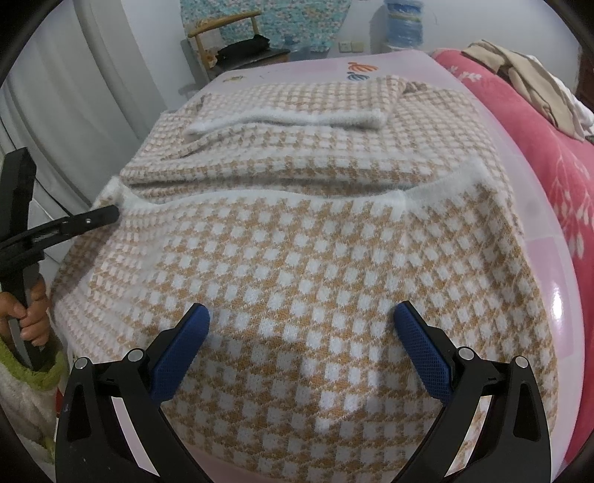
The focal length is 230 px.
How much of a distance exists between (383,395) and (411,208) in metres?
0.104

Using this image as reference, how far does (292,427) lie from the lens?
7.6 cm

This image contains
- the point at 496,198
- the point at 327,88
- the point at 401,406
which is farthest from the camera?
the point at 327,88

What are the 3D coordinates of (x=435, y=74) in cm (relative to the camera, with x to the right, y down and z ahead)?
(25.4, -31.5, 27.9)

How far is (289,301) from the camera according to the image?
0.108m

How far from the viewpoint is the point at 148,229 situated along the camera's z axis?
0.540 ft

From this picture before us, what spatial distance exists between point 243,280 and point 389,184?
0.337ft

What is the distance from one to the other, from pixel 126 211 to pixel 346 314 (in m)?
0.232

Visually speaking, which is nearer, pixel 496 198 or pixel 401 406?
pixel 401 406

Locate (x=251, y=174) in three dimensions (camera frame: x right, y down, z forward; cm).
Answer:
(-3.1, -4.6, 15.0)

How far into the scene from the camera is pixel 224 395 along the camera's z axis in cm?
8.1

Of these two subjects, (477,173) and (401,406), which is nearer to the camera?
(401,406)

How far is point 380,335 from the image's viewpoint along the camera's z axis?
0.328 ft

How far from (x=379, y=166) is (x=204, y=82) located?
192.5cm

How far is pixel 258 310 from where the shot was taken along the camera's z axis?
0.337ft

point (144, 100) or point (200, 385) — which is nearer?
point (200, 385)

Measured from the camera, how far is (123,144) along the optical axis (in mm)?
1044

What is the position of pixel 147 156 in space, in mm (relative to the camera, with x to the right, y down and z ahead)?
(-186, -105, 224)

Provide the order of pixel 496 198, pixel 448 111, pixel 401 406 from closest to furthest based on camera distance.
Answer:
pixel 401 406 → pixel 496 198 → pixel 448 111

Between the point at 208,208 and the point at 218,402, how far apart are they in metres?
0.116

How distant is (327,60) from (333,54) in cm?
126.5

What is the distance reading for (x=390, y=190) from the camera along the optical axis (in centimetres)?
13.1

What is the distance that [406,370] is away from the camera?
3.45 inches
